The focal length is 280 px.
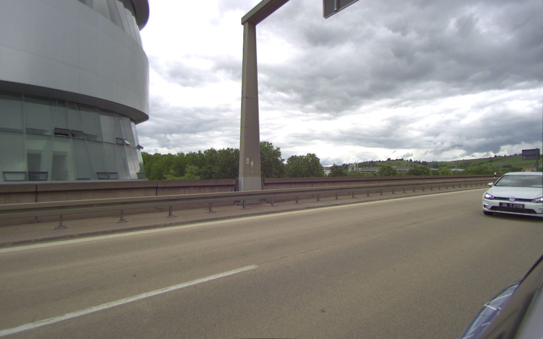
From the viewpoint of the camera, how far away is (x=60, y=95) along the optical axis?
929 inches

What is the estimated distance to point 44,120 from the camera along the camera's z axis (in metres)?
22.9

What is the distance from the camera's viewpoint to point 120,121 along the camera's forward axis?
3103 centimetres

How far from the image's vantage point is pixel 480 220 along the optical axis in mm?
8169

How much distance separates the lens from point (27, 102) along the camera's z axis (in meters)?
22.1

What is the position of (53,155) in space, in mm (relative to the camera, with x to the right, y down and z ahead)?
(-17465, -868, 22817)

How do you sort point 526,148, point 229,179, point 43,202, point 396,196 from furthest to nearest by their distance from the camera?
point 526,148
point 396,196
point 229,179
point 43,202

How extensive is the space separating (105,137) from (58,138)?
4.85 metres

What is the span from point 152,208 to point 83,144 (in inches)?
837

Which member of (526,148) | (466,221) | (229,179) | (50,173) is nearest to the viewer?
(466,221)

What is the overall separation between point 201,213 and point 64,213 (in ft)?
11.6

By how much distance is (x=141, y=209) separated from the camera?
8811mm

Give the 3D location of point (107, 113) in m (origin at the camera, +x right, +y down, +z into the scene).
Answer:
(-16.49, -5.18, 28.90)

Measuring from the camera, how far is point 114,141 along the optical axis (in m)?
29.3

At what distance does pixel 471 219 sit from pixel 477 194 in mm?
9905

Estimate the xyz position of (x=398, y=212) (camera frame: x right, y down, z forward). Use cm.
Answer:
(441, 152, 952)

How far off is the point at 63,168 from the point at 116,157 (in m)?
5.92

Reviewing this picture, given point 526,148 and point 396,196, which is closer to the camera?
point 396,196

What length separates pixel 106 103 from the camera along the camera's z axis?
1081 inches

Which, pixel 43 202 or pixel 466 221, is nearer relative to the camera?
pixel 43 202

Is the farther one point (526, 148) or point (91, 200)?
point (526, 148)

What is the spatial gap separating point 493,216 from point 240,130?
908 cm

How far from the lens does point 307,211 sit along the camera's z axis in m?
9.85
